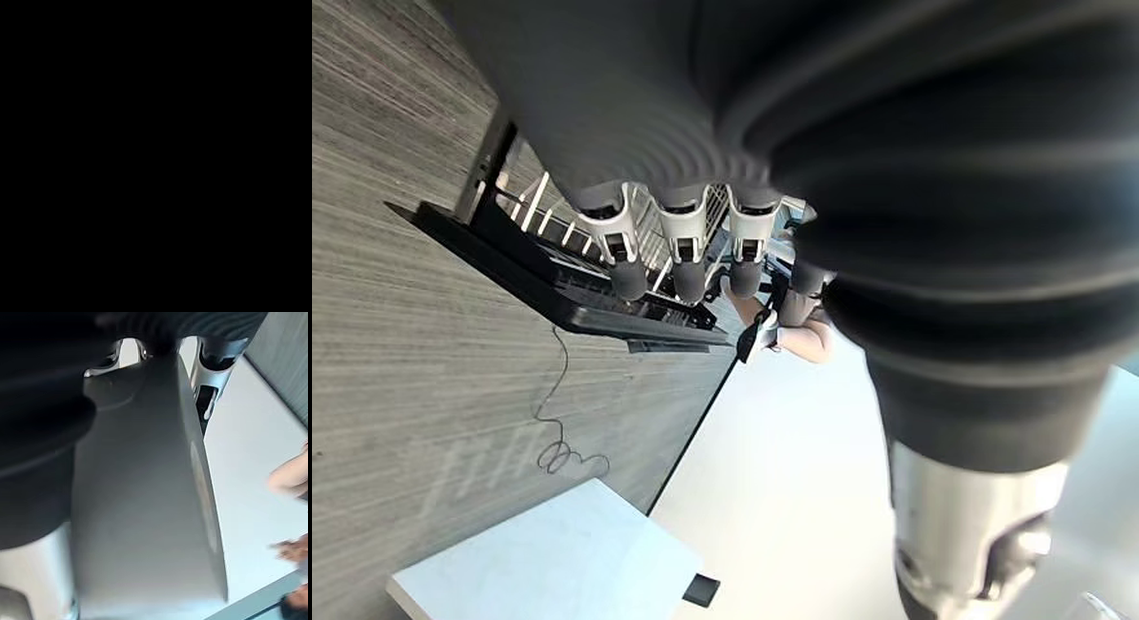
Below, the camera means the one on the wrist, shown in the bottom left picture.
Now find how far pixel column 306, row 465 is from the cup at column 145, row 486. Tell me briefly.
Looks like 174.7 cm.
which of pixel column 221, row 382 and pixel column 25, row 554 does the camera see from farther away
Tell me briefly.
I'd go with pixel column 221, row 382.
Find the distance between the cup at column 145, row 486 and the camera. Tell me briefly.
Approximately 8.3 cm.
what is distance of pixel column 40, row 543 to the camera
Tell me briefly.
Around 7.2 cm.
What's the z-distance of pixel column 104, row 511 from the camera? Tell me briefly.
8.7 cm from the camera.
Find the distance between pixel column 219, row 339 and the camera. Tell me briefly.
About 6.8 cm.
